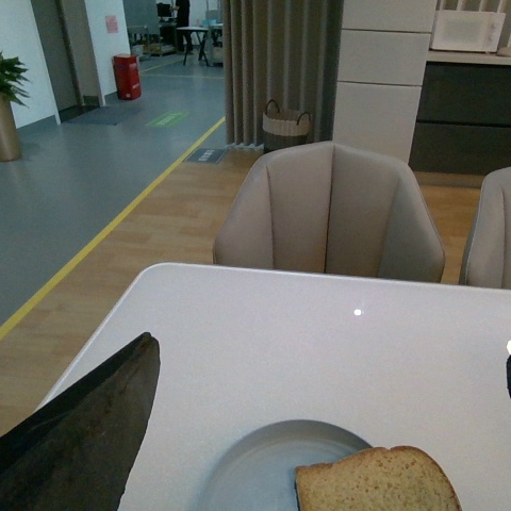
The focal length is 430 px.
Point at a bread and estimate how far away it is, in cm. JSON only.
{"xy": [378, 485], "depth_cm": 39.6}
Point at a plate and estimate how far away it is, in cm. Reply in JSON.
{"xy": [261, 467], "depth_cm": 44.8}
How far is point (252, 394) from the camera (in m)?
0.545
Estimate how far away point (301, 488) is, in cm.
41.2
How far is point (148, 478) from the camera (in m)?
0.443
